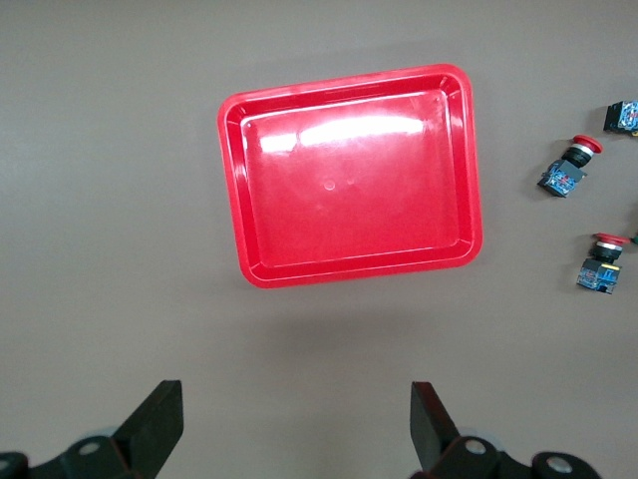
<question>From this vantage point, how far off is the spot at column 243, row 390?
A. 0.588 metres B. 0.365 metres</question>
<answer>A</answer>
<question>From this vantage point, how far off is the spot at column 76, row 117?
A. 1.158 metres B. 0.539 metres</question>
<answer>B</answer>
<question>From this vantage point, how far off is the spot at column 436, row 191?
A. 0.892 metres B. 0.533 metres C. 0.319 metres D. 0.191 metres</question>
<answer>B</answer>
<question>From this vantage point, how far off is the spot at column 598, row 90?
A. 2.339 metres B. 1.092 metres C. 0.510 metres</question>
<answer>C</answer>
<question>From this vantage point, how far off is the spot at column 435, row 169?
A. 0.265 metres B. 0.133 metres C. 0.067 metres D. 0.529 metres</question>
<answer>D</answer>
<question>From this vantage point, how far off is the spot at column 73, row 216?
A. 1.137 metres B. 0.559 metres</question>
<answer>B</answer>
